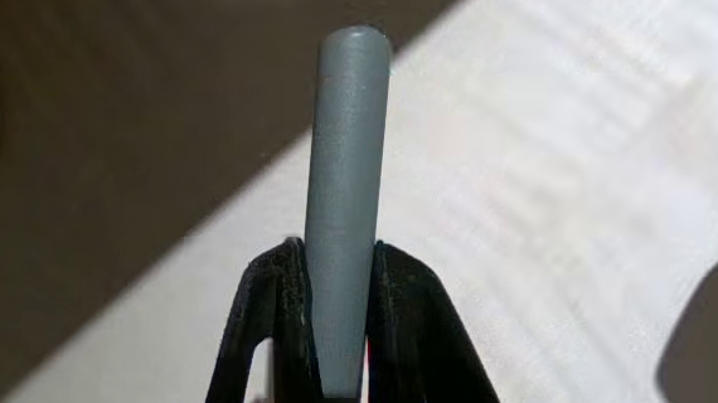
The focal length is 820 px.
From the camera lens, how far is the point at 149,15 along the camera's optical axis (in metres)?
0.30

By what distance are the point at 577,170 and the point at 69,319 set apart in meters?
0.18

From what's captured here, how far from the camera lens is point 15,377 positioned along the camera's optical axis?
0.25 metres

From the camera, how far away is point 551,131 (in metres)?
0.30

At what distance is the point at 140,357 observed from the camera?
0.26m

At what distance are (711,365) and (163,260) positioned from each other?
0.18 m

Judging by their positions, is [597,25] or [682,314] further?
[597,25]

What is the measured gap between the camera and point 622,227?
0.29 m

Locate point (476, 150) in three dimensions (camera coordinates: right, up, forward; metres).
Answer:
(0.040, 0.017, 0.294)

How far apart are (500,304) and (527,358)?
0.02 m

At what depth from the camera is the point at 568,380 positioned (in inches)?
10.59

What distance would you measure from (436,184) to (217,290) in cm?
8.3

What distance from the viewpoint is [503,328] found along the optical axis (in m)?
0.27

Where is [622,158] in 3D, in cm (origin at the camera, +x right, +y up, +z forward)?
(9.0, 1.4, 29.7)

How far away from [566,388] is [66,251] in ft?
0.56

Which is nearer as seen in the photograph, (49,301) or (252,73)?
(49,301)

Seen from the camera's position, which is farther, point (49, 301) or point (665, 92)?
point (665, 92)

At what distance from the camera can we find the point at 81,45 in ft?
0.98

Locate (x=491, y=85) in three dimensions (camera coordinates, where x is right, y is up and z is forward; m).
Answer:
(0.046, 0.040, 0.304)

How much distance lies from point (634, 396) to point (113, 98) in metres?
0.20

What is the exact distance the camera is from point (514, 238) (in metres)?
0.28
